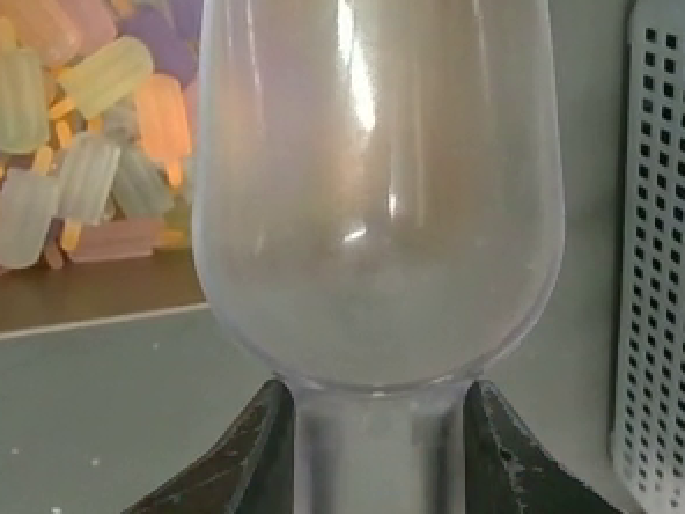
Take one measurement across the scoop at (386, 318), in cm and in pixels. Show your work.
Real span ≈ 4.7 cm
Edge pixels: (221, 318), (535, 318)
Span in pixels = 535 - 221 = 314 px
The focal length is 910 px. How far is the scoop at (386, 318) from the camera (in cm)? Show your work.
Depth = focal length · real span / span in pixels = 910 · 4.7 / 314 = 13.6 cm
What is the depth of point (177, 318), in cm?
31.6
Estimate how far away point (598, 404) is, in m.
0.50
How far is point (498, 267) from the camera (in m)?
0.14
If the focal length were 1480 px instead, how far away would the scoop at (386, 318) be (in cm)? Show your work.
Depth = focal length · real span / span in pixels = 1480 · 4.7 / 314 = 22.2 cm
